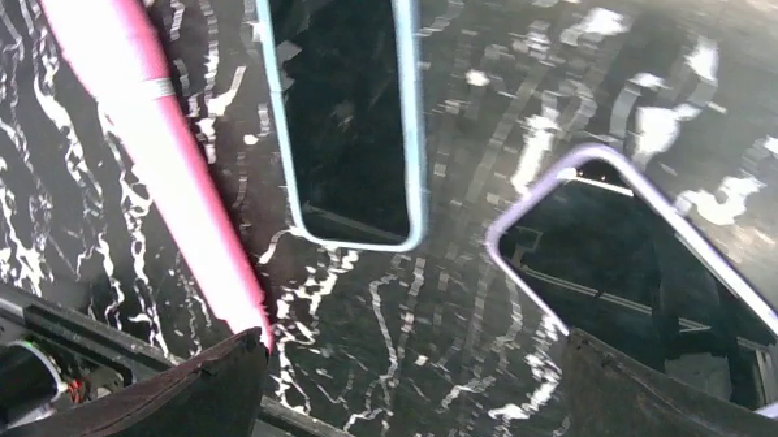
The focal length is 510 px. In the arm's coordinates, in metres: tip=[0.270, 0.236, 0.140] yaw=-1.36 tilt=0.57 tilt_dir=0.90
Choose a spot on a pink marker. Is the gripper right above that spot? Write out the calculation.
Pink marker: pixel (106, 34)
Going straight down, the gripper lands at: (503, 221)
Error right in the image ≈ -0.197 m
Error up in the image ≈ 0.082 m
Image right, in the arm's axes = (cos(yaw), sin(yaw)) = (cos(-1.36), sin(-1.36)) = (0.209, -0.978)
Image up, in the arm's axes = (-sin(yaw), cos(yaw)) = (0.978, 0.209)
Move = error right * image right + error up * image up = -0.197 * (0.209, -0.978) + 0.082 * (0.978, 0.209) = (0.039, 0.210) m
Target = tip + move = (0.270, 0.236) + (0.039, 0.210) = (0.309, 0.446) m
Distance to move = sqrt(0.039^2 + 0.210^2) = 0.214 m
Lined up (within 0.02 m)? 0.214 >= 0.02, so no
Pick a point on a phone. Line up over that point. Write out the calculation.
Phone: pixel (336, 14)
Going straight down, the gripper lands at: (503, 221)
Error right in the image ≈ -0.083 m
Error up in the image ≈ 0.090 m
Image right, in the arm's axes = (cos(yaw), sin(yaw)) = (cos(-1.36), sin(-1.36)) = (0.209, -0.978)
Image up, in the arm's axes = (-sin(yaw), cos(yaw)) = (0.978, 0.209)
Move = error right * image right + error up * image up = -0.083 * (0.209, -0.978) + 0.090 * (0.978, 0.209) = (0.071, 0.100) m
Target = tip + move = (0.270, 0.236) + (0.071, 0.100) = (0.341, 0.336) m
Distance to move = sqrt(0.071^2 + 0.100^2) = 0.123 m
Already lined up (within 0.02 m)? 0.123 >= 0.02, so no
